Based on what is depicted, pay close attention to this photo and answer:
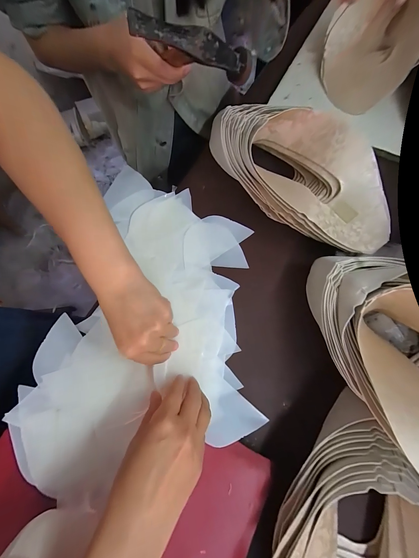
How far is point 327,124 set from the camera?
13.01 inches

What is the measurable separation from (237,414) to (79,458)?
187mm

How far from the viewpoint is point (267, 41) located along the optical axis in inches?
18.64

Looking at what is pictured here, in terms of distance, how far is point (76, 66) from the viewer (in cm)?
43.2

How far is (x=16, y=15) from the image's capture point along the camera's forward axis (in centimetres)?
38.1

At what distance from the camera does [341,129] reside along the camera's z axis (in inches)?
13.02

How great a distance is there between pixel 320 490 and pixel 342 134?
1.427ft

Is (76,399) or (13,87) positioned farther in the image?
(76,399)

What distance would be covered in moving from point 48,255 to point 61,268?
0.349 feet

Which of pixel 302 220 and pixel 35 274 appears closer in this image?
pixel 302 220

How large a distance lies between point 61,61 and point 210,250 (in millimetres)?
465

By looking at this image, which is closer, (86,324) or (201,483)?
(201,483)

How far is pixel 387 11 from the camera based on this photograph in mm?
409

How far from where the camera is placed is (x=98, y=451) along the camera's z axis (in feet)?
0.853

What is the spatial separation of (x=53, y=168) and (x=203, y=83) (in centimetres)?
46.8

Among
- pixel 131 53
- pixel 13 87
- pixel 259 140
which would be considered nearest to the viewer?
pixel 13 87

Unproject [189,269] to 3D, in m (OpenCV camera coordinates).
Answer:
(-0.031, -0.015, 0.358)

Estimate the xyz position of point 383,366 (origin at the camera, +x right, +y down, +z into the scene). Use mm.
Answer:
(190, 95, 252)

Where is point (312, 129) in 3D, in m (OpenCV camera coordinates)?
(0.152, -0.222, 0.342)

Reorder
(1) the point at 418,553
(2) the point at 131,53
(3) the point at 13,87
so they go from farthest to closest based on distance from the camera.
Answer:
(2) the point at 131,53 > (1) the point at 418,553 > (3) the point at 13,87

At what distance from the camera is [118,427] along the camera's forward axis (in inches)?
10.54

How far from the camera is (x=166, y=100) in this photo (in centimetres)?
51.0
